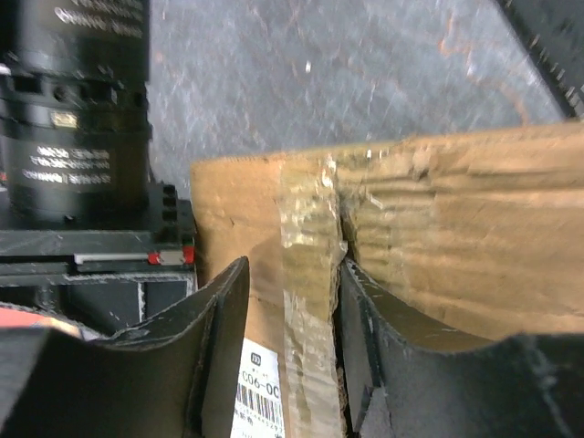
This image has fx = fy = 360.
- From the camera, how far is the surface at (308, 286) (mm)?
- Roughly 135 mm
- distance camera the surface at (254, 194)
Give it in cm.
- Roughly 15.1 cm
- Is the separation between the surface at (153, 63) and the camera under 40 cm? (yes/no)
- No
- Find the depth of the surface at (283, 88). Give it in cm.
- Roughly 37.7 cm
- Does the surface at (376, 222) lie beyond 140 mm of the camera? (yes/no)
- No
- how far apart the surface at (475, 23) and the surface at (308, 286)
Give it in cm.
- Roughly 23.7 cm
